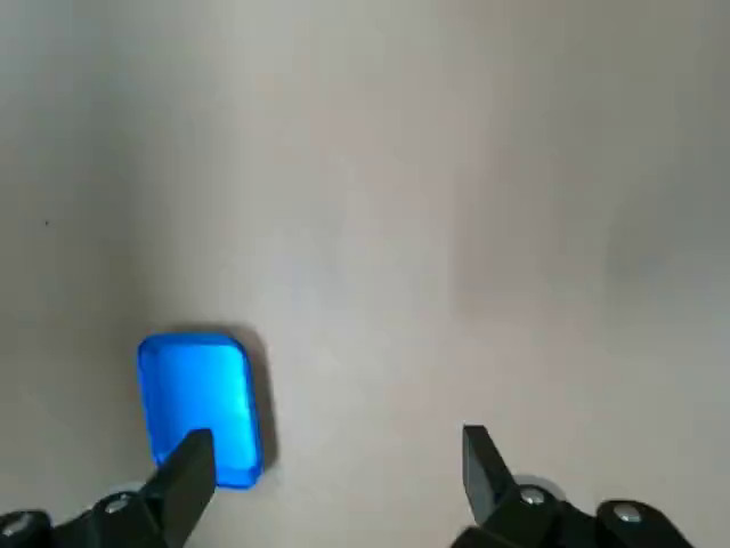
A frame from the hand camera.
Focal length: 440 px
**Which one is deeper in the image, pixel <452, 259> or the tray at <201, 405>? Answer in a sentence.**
The farther one is the tray at <201, 405>.

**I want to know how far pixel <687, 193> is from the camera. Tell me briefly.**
Roughly 8.2 in from the viewpoint.

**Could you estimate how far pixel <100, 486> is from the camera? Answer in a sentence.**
I'd say 14.0 in.

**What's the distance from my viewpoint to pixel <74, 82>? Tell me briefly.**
About 11.8 in from the camera.

